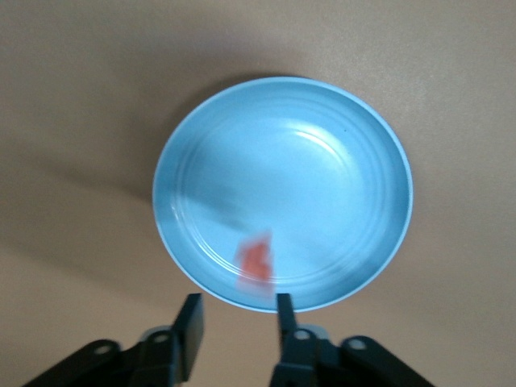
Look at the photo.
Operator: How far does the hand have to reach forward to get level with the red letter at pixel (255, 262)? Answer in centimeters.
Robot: Around 11.3 centimeters.
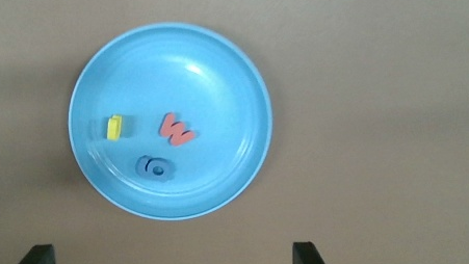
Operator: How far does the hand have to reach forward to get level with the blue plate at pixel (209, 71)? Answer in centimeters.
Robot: Around 24.7 centimeters.
